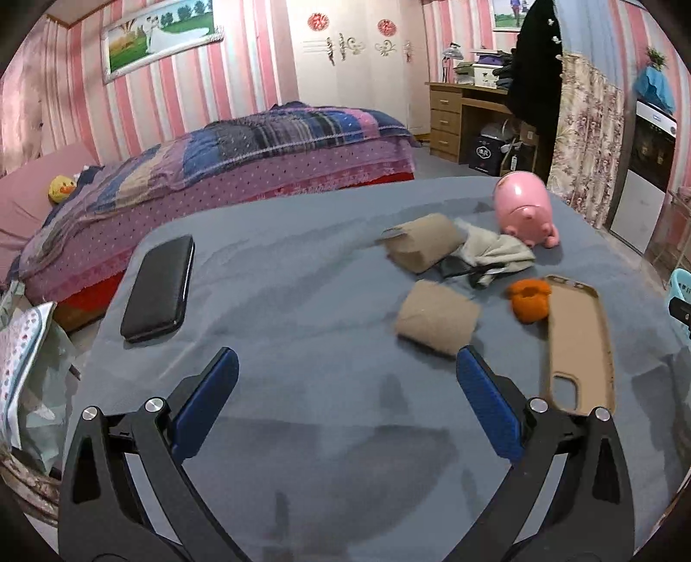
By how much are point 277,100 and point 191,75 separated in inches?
40.45

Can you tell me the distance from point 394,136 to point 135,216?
1.158 metres

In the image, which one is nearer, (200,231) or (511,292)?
(511,292)

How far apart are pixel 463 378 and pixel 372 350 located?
0.095 m

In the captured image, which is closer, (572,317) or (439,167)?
(572,317)

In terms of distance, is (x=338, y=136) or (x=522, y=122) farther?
(x=522, y=122)

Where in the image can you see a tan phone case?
(578,346)

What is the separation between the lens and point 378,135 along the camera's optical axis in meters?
1.068

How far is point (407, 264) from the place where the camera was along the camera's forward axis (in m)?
0.249

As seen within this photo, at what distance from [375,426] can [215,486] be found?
0.111 meters

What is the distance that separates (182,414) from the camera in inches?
2.40

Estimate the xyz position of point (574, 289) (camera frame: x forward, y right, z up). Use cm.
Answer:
(20.0, 23.7, -1.5)

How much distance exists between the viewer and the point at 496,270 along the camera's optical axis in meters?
0.217

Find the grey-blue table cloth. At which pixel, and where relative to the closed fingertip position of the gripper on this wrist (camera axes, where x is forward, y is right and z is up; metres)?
(302,303), offset (0.097, -0.037, 0.011)

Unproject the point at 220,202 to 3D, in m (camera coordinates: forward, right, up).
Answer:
(0.933, -0.483, 0.280)

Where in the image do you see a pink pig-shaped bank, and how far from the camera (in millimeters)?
(524, 210), 235 millimeters

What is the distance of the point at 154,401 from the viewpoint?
6.2 cm

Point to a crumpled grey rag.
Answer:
(492, 253)

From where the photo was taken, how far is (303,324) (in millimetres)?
210

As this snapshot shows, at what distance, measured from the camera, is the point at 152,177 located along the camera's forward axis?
2.582ft

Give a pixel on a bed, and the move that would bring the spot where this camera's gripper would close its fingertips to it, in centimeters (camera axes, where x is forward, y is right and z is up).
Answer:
(216, 173), offset (73.2, -48.2, 41.3)

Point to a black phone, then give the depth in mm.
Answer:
[160, 288], 237 mm

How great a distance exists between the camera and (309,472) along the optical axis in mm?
123
